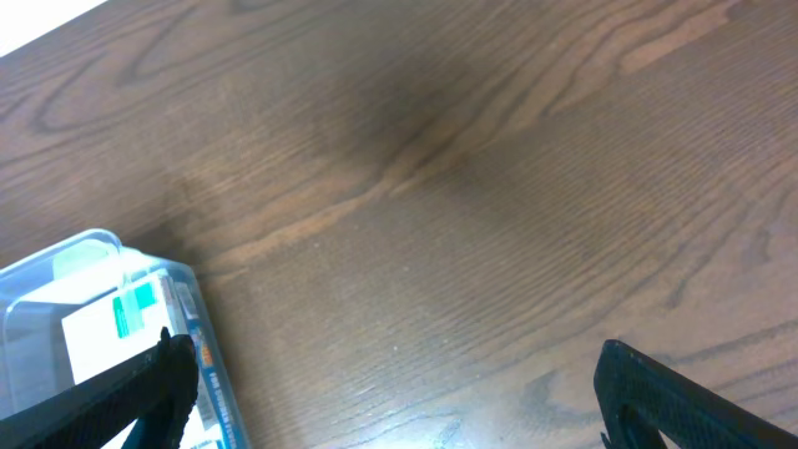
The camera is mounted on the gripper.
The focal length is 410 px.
Operator: Estimate how much forward motion is left before the fingertips come level with the container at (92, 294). I need it in centimeters. Round it. Return JSON.
Robot: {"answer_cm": 20}
Operator: Looking at the image, does the container sit to the right of the end effector? Return JSON.
Robot: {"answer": false}
